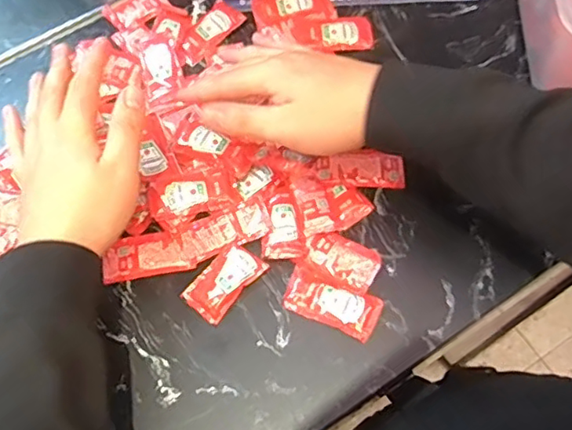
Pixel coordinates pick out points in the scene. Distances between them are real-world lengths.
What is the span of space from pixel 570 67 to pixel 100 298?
0.426m

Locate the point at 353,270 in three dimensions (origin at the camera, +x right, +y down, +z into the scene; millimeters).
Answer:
(54, 44, 465)

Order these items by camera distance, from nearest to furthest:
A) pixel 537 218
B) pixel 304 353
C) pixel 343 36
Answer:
pixel 537 218 < pixel 304 353 < pixel 343 36

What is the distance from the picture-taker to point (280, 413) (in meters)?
0.430

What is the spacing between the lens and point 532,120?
1.167 ft

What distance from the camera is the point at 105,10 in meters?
0.586

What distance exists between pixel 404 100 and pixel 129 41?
29.1 cm

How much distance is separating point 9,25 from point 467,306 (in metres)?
0.514

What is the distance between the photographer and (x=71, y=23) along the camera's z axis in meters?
0.582

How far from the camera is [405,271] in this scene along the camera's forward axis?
0.468m

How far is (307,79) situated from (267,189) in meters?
0.121

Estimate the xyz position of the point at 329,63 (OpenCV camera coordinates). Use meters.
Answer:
(0.032, -0.112, 0.427)

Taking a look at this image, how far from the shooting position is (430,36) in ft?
1.858

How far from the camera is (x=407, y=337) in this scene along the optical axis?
446 mm

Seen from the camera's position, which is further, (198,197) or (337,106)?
(198,197)

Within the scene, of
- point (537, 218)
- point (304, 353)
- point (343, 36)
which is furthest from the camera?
point (343, 36)

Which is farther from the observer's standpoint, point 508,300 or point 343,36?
point 343,36

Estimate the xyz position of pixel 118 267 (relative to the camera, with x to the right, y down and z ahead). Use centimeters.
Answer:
(-13.9, 4.3, 47.9)

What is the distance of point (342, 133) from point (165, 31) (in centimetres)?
25.1

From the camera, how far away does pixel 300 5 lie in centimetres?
57.6

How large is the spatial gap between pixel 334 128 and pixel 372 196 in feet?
0.347

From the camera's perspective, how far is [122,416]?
43.3 cm

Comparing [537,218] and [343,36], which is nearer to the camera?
[537,218]
